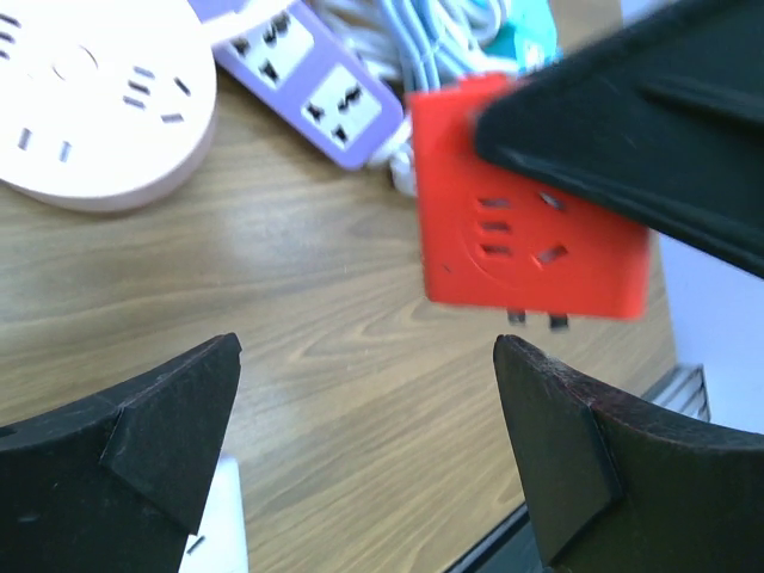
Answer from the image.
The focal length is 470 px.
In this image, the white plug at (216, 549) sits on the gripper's left.
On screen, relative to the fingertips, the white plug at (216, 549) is lower.
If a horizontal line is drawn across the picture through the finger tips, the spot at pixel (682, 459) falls below it.
